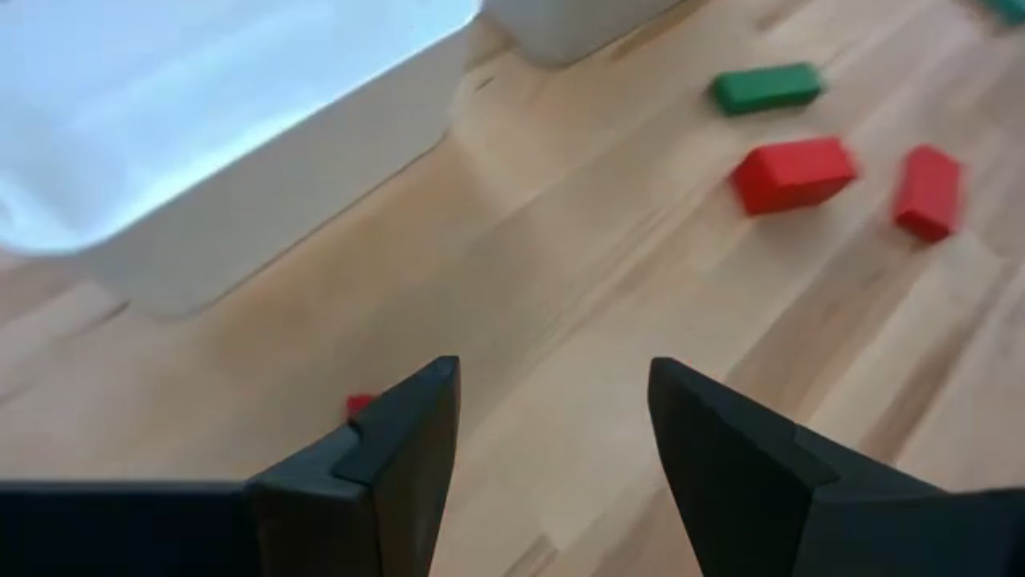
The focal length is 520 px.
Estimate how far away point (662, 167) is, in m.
0.29
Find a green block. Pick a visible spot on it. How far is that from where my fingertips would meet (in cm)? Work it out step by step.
Where the fingertips would meet: pixel (563, 384), depth ≈ 11.0 cm
Green block: pixel (780, 87), depth ≈ 32.7 cm
Forward = object depth - fingertip depth = 32.7 - 11.0 = 21.7 cm
Right of the fingertips ≈ 15.8 cm
Down from the fingertips ≈ -15.0 cm
Distance = √(forward² + right² + down²) = √(21.7² + 15.8² + (-15.0)²) = 30.7 cm
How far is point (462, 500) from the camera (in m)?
0.21
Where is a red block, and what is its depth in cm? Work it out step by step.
Position in the image: (791, 175)
Edge pixels: (736, 185), (854, 163)
Apparent span = √((854 - 736)² + (185 - 163)²) = 120 px
True span ≈ 6.6 cm
Distance from the camera = focal length × true span / apparent span = 520 × 6.6 / 120 = 28.6 cm
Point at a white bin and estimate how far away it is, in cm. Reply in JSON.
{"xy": [209, 119], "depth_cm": 25.9}
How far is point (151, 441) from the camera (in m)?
0.20
